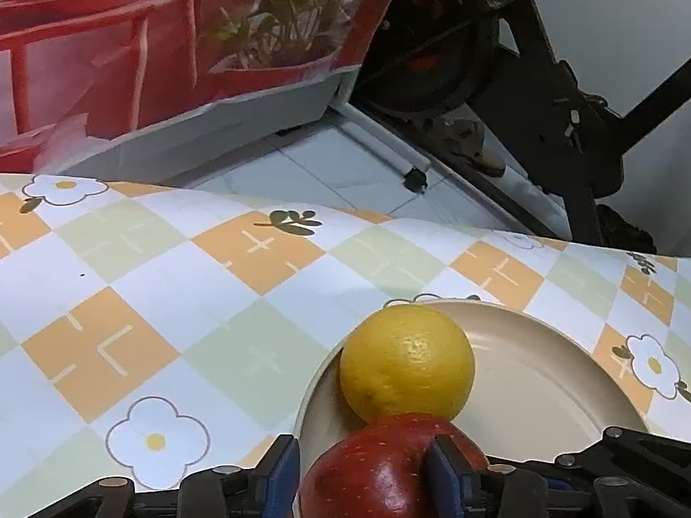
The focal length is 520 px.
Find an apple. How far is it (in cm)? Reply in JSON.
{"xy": [368, 512], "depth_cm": 14.6}
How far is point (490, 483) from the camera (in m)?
0.11
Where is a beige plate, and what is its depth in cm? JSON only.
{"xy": [541, 400], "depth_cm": 27.3}
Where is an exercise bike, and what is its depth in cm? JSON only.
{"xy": [437, 54], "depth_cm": 108.7}
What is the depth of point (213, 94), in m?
0.82
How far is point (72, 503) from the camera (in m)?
0.09
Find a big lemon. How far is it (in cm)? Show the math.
Position in the image: (406, 359)
Edges: (339, 364), (474, 360)
Span in the image = √((474 - 339)² + (364 - 360)²) = 135 px
True span ≈ 5.6 cm
Depth = focal length × true span / span in the image = 520 × 5.6 / 135 = 21.6 cm
